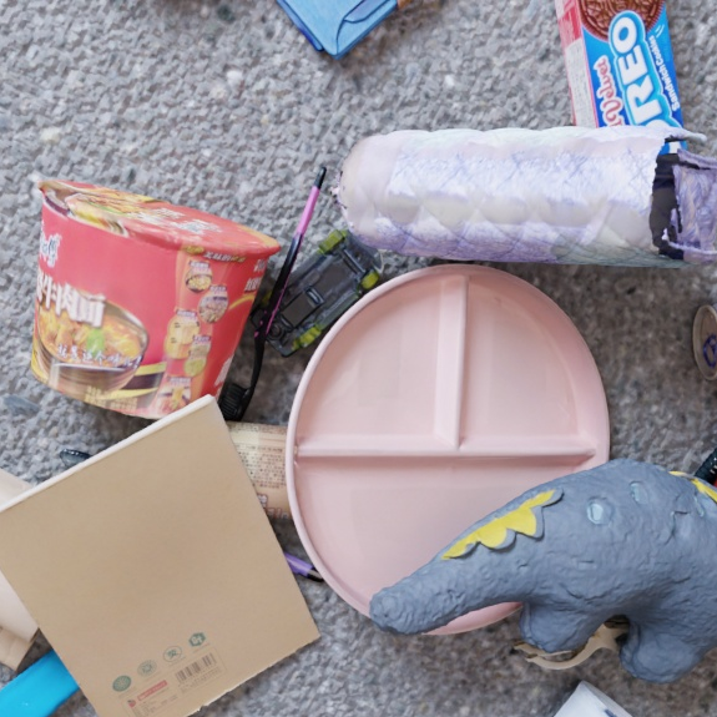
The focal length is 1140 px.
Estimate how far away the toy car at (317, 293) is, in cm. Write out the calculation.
Endpoints: (269, 345), (368, 247)
Physical span ≈ 8.7 cm
Span in the image = √((368 − 269)² + (345 − 247)²) = 139 px
Distance = focal length × physical span ÷ span in the image = 1140 × 8.7 ÷ 139 = 71.4 cm
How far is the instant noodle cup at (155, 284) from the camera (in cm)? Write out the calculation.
Endpoints: (39, 250), (280, 250)
Physical span ≈ 14.0 cm
Span in the image = 280 − 39 = 241 px
Distance = focal length × physical span ÷ span in the image = 1140 × 14.0 ÷ 241 = 66.2 cm
